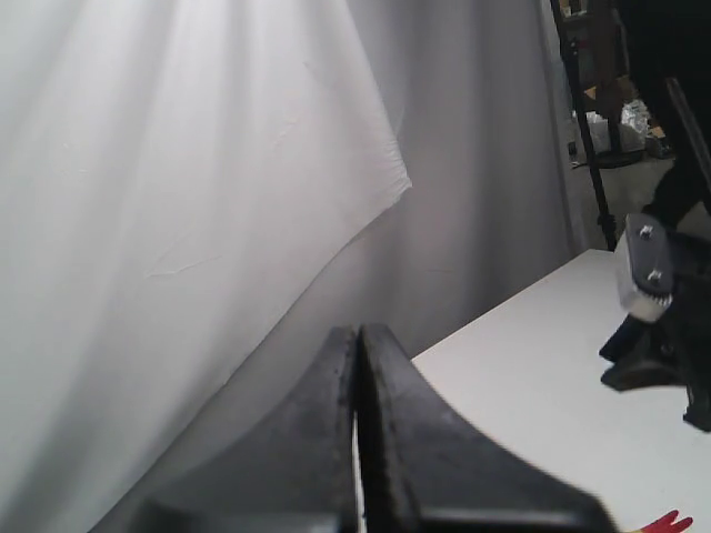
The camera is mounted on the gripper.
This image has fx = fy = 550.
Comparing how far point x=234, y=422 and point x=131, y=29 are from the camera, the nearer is point x=131, y=29.
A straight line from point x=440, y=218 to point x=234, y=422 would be 19.4 inches long.
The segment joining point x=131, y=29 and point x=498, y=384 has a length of 25.8 inches.
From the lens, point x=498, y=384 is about 27.0 inches away.
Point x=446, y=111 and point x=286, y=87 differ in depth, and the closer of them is point x=286, y=87.
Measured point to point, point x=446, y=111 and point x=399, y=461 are 37.1 inches apart.
